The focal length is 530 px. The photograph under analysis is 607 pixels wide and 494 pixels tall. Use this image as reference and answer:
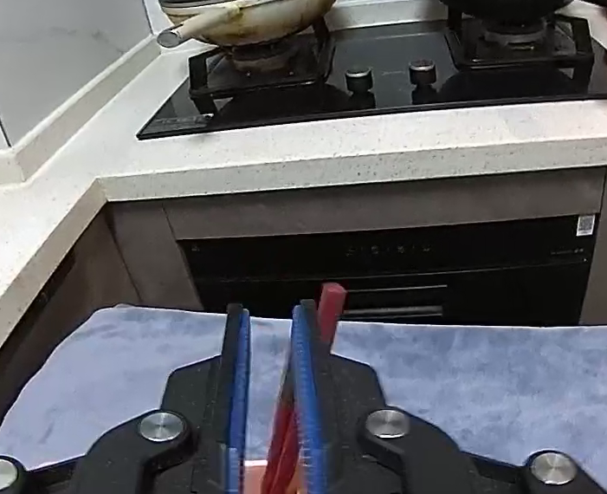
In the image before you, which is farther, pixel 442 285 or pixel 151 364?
pixel 442 285

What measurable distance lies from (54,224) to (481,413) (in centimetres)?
52.2

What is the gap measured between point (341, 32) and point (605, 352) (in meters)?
0.86

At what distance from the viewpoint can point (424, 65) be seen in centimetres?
71.5

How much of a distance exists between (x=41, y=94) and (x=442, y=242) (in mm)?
662

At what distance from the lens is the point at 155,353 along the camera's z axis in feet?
1.61

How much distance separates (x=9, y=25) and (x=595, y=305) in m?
1.00

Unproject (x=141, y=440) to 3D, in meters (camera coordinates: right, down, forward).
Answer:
(-0.023, 0.029, 0.074)

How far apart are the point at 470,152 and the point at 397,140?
3.60 inches

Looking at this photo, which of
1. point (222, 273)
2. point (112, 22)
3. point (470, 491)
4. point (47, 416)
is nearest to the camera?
point (470, 491)

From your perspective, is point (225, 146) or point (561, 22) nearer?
point (225, 146)

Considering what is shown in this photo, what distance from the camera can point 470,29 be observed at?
2.725 feet

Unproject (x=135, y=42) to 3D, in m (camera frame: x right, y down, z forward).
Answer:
(-0.370, -0.448, 1.083)

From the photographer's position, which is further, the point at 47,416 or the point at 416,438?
the point at 47,416

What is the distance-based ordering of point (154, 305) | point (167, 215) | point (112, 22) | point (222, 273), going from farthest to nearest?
1. point (112, 22)
2. point (154, 305)
3. point (222, 273)
4. point (167, 215)

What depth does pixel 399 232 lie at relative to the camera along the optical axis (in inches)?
27.74

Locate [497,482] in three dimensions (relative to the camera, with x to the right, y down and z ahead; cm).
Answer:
(2.9, 3.6, 7.2)

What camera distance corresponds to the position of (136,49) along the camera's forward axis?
3.511 feet

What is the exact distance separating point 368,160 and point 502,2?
34.8 cm

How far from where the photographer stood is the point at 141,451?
0.07 m

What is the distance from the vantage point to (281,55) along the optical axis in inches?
34.24

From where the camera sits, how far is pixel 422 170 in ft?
2.06

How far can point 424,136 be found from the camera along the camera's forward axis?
63.4 cm
